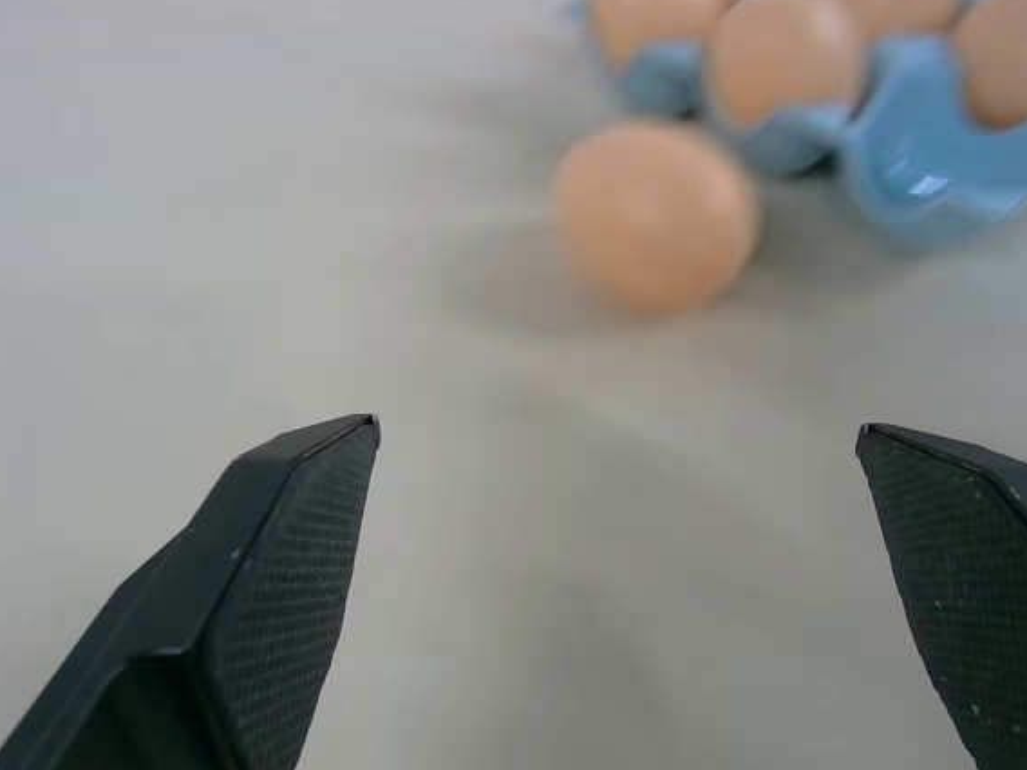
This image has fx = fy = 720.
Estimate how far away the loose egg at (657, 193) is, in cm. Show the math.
Actual size ≈ 4.2 cm
Endpoints: (657, 122), (657, 313)
Size in pixels = 313 − 122 = 191 px
Depth = focal length × actual size / size in pixels = 720 × 4.2 / 191 = 15.8 cm
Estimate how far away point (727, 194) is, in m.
0.147
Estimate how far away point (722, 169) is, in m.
0.149
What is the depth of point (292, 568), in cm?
7.1
